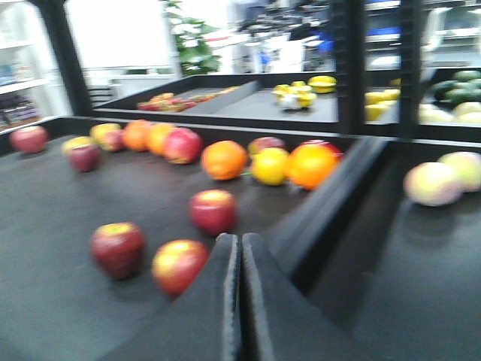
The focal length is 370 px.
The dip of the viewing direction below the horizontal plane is 24 degrees.
